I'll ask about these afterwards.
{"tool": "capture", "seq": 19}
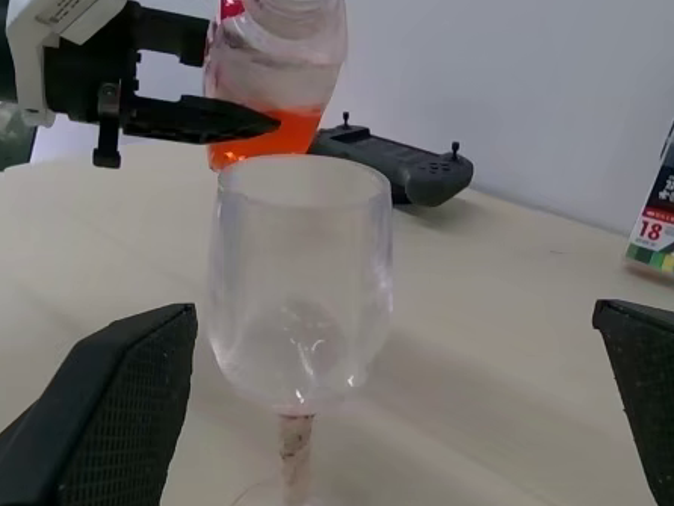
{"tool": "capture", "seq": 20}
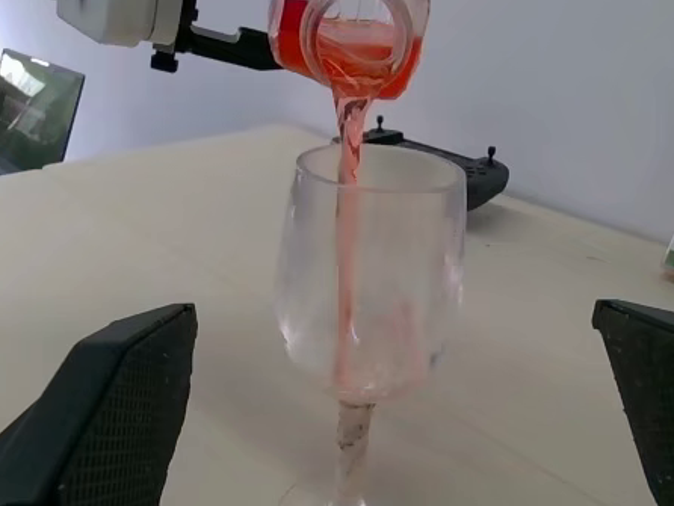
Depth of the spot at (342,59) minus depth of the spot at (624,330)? 11.5 cm.
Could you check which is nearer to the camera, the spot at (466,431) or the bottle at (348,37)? The bottle at (348,37).
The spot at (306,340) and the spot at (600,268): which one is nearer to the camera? The spot at (306,340).
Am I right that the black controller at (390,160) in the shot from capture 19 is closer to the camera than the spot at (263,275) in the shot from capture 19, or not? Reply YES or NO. NO.
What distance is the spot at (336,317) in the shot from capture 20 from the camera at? 19.3 cm.
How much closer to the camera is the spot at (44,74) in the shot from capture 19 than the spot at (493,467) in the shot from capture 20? 5.6 cm.
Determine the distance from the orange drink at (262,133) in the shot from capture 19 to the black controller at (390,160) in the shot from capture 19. 34.0 cm.
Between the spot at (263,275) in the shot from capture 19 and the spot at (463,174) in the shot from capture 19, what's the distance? 44.1 cm.
